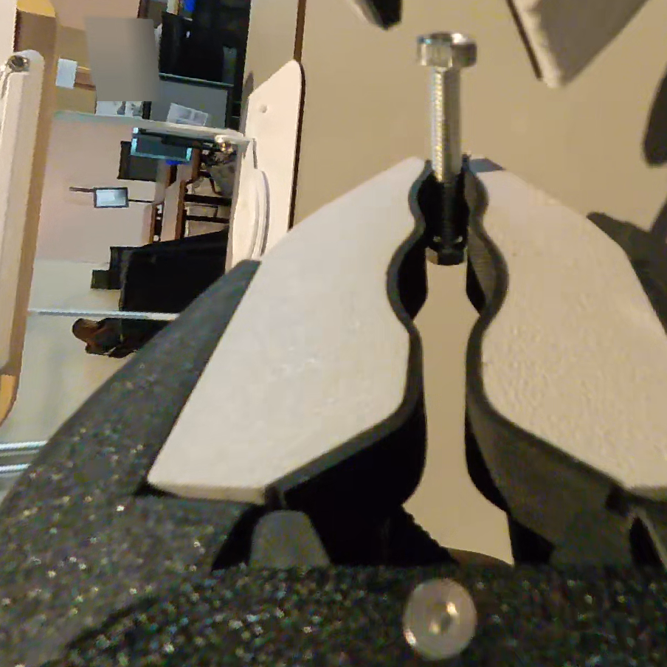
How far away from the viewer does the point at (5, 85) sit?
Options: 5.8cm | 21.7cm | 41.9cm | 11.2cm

41.9cm

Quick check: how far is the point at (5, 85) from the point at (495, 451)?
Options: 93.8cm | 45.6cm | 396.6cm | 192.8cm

45.6cm

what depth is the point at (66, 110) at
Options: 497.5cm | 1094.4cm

497.5cm

